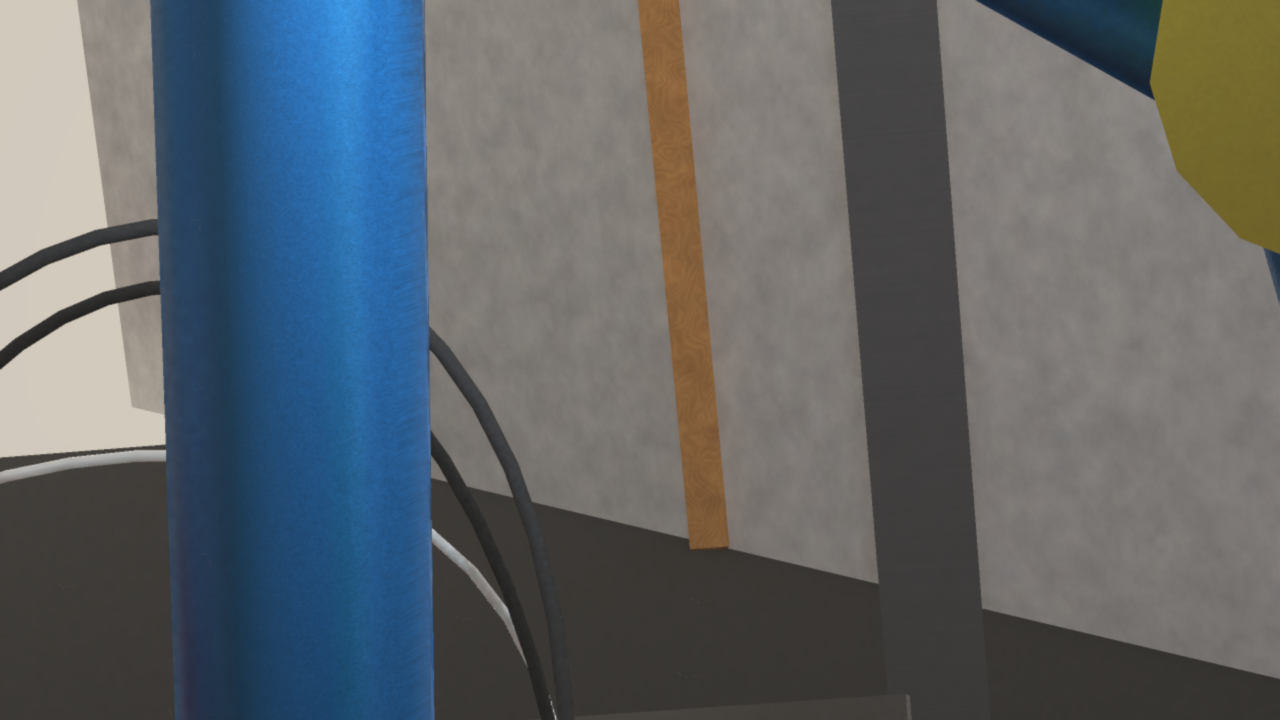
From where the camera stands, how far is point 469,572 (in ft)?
3.886

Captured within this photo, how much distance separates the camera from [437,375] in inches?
197.80

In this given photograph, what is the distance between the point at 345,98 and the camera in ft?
2.657

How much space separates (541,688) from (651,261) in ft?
10.722

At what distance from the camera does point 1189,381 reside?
3.586m

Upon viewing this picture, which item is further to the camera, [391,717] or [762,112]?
[762,112]

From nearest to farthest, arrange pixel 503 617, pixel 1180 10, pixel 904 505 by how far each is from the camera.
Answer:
pixel 1180 10
pixel 503 617
pixel 904 505

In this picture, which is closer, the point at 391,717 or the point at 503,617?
the point at 391,717

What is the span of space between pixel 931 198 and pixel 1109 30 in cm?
220.6

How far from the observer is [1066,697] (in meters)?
3.571

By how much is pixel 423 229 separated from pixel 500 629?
330.0 centimetres

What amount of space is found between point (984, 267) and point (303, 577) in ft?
10.069

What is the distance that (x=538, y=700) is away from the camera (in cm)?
119.8

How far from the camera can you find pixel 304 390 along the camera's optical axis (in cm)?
82.5

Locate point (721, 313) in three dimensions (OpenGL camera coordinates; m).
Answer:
(0.127, 0.072, -4.331)

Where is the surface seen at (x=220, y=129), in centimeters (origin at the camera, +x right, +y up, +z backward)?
(-12.2, 6.7, -81.0)

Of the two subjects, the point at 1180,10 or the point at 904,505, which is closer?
the point at 1180,10

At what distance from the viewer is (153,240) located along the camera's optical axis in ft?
19.033

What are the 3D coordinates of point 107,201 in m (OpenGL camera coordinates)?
(-1.134, 0.337, -5.934)

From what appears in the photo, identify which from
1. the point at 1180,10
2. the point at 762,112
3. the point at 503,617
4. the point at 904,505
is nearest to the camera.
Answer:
the point at 1180,10

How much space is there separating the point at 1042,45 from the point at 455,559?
261.6cm

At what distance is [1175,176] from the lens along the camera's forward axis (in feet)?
11.604

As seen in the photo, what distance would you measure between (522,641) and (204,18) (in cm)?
44.4
